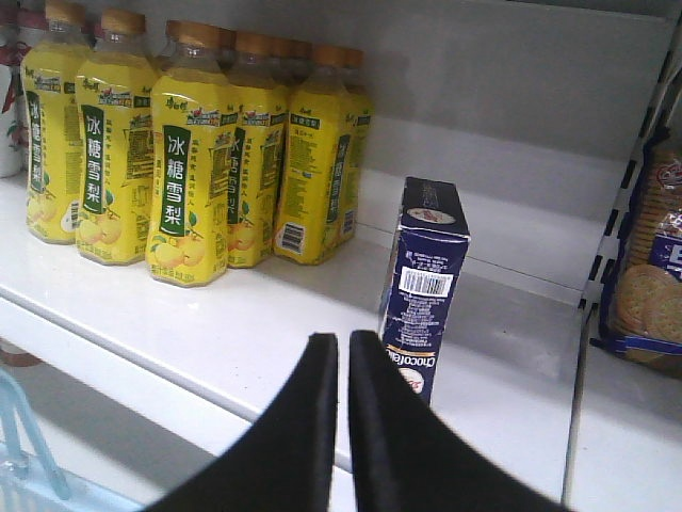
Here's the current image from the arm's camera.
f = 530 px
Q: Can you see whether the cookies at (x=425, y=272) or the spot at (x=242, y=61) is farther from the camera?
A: The farther one is the spot at (x=242, y=61).
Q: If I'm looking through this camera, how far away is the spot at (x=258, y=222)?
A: Around 502 millimetres.
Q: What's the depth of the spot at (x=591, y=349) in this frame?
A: I'd say 462 millimetres.
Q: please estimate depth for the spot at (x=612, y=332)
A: Roughly 456 millimetres from the viewpoint.
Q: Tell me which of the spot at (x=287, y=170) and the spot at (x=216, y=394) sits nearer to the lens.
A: The spot at (x=216, y=394) is nearer the lens.
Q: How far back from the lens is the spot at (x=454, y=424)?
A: It's roughly 342 millimetres from the lens.
